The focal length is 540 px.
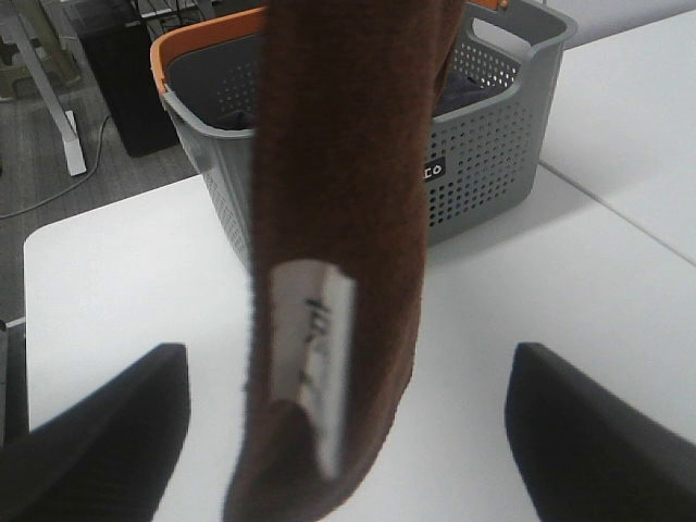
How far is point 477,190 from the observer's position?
0.490 m

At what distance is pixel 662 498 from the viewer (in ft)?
0.222

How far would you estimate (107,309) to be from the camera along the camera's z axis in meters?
0.500

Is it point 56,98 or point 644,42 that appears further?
point 56,98

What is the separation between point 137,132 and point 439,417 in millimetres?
1907

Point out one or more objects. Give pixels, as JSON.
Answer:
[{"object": "hanging towel", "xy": [336, 196]}]

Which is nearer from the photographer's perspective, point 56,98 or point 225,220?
point 225,220

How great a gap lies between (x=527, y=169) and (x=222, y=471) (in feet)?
1.191

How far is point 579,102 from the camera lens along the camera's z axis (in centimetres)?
65.6

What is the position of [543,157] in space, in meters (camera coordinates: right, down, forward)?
(0.210, -0.092, 0.590)

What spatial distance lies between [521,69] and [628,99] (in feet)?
0.987

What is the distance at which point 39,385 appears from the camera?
1.476ft

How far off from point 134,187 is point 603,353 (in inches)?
68.45

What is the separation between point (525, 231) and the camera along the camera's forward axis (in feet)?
1.698

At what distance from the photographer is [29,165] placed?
79.21 inches

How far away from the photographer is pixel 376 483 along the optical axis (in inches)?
14.51

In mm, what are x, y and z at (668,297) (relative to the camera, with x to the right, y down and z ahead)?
(261, 45, 449)

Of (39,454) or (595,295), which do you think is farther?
(595,295)
